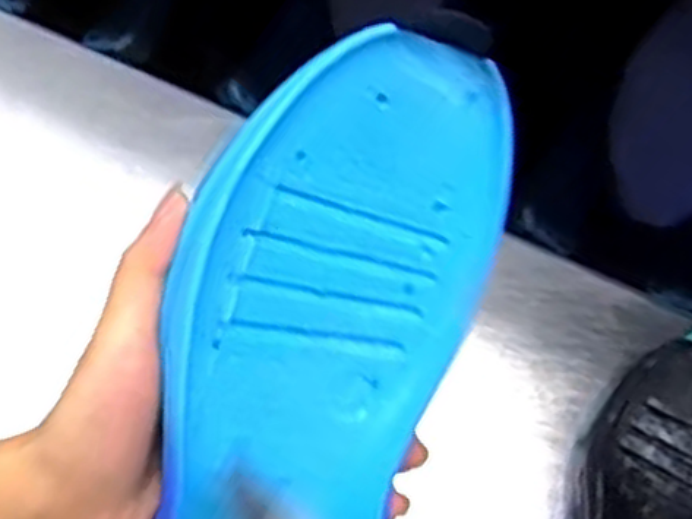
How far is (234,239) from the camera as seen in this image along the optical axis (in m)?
0.312

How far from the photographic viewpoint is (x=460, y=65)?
1.053ft

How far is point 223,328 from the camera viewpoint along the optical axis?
1.031 feet

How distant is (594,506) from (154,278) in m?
0.293

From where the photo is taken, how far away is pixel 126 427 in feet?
1.009

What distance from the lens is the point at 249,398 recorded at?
320 mm

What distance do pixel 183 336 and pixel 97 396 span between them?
33mm

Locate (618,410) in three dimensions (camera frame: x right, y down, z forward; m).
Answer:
(0.134, 0.077, 0.536)

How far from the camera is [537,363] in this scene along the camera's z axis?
56.0cm

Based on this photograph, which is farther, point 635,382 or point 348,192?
point 635,382

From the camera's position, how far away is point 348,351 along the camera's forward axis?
0.330 meters

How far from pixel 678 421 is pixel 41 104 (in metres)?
0.386

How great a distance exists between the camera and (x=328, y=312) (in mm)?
327

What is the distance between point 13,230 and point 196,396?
304 millimetres

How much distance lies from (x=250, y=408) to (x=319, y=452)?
2.6cm

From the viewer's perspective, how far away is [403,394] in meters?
0.330

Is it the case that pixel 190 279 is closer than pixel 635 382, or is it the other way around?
pixel 190 279

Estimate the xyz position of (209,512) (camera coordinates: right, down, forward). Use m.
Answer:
(-0.043, 0.080, 0.315)

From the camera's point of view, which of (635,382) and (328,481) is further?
(635,382)

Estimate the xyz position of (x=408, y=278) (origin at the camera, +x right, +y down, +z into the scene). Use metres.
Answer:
(0.019, 0.006, 0.333)
